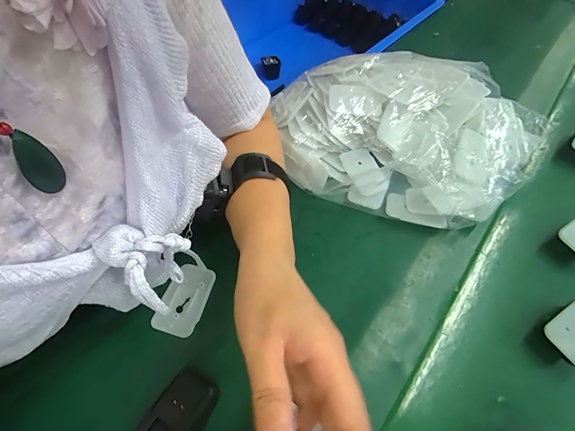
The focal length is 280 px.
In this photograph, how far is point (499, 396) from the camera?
24.5 centimetres

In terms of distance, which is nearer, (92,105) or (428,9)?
(92,105)

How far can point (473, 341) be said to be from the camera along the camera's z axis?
269 millimetres

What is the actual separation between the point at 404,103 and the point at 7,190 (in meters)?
0.38

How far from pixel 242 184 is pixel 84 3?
0.479 ft

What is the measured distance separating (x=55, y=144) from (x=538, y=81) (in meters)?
0.67

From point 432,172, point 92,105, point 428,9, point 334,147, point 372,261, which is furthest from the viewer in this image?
point 428,9

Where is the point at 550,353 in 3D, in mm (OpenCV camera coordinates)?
(240, 126, 258)

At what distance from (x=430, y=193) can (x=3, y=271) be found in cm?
34.8

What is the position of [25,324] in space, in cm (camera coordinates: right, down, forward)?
(-16.1, 6.7, 17.3)

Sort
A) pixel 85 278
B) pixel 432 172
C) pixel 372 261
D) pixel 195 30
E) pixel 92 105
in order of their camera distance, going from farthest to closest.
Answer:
pixel 372 261
pixel 432 172
pixel 195 30
pixel 85 278
pixel 92 105

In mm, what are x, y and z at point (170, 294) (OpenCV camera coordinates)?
(-118, 80, 286)

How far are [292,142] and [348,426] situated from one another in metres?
0.29

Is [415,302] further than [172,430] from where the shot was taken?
Yes

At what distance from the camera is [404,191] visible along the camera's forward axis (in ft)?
1.16

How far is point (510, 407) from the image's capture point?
0.24m

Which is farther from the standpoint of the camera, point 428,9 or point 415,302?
point 428,9

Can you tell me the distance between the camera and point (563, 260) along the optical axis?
30.7 centimetres

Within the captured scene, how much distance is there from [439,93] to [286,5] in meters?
0.62

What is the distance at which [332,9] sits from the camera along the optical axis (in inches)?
28.40

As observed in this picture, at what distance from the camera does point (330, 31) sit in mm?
740

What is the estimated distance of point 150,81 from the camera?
16.2 cm

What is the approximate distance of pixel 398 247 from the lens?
1.040ft
